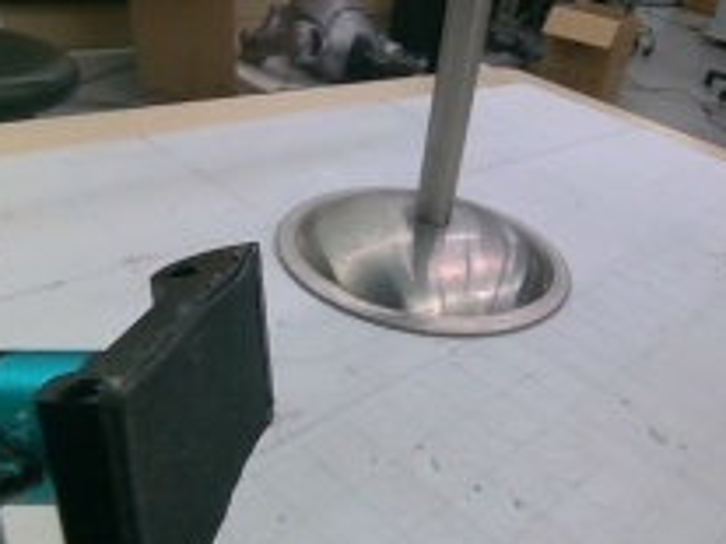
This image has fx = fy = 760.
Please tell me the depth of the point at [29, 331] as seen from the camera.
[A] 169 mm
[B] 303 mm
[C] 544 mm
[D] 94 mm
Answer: B
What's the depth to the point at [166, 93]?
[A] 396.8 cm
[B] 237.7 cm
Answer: B
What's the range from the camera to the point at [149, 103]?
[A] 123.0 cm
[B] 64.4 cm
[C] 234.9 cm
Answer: C
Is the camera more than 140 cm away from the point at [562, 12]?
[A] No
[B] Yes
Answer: B
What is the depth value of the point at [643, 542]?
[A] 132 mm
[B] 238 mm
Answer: B
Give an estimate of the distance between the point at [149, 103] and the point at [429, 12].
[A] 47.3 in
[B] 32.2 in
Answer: A
